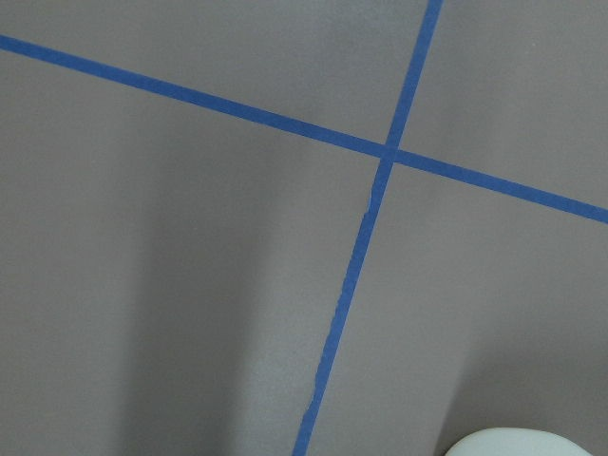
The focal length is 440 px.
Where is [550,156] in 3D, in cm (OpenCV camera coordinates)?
(18.0, -5.2, 32.3)

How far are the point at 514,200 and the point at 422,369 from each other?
0.144 m

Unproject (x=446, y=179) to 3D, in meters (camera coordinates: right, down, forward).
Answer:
(0.104, -0.035, 0.325)

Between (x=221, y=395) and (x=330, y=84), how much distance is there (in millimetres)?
249

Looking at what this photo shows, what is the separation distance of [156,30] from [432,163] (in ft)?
0.734

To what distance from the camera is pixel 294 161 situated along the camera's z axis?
0.325m

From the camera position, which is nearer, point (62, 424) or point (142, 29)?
point (142, 29)

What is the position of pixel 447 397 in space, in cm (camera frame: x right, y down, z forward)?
(10.9, 13.1, 33.7)

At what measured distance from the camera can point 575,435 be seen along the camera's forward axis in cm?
33.8

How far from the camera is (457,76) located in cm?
31.9

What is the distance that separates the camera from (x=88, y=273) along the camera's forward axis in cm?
33.2

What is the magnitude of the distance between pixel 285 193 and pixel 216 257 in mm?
71

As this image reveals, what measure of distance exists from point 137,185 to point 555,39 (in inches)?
12.73

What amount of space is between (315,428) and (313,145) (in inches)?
8.53

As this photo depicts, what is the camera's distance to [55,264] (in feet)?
1.087

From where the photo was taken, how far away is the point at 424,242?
0.328 metres

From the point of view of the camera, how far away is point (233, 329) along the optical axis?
33.4cm

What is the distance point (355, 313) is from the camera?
333 millimetres

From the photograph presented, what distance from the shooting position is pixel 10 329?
33.5 cm

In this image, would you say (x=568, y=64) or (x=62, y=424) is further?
(x=62, y=424)

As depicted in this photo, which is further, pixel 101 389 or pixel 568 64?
pixel 101 389
